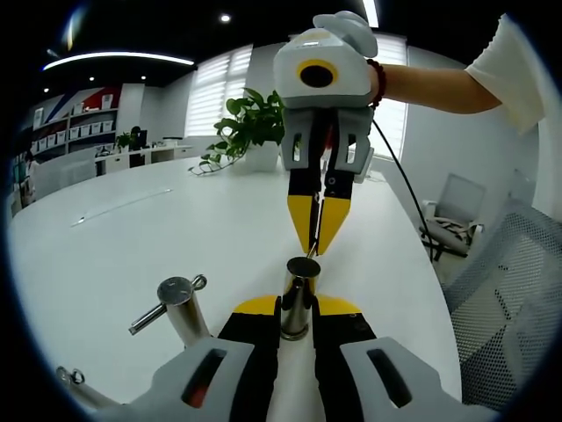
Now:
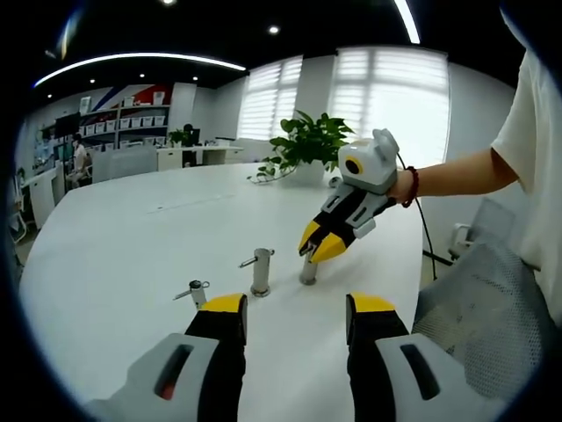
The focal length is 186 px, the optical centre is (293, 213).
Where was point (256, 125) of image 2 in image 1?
[205, 120]
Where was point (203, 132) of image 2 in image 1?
[150, 133]
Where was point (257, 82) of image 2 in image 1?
[205, 75]
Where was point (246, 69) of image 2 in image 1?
[194, 63]
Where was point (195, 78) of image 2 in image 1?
[143, 77]
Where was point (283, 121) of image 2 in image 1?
[229, 102]
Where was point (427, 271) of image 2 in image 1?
hidden
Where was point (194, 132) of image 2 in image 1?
[141, 134]
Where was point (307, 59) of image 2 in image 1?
[257, 48]
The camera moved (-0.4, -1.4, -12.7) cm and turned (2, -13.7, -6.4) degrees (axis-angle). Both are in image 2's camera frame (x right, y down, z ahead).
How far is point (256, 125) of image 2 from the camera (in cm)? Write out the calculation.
Match in image 1: (205, 120)
Lens distortion: too large to triangulate
Estimated depth ≈ 359.0 cm
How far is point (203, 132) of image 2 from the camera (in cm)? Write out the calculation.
Match in image 1: (150, 133)
Lens distortion: too large to triangulate
Estimated depth ≈ 463.1 cm
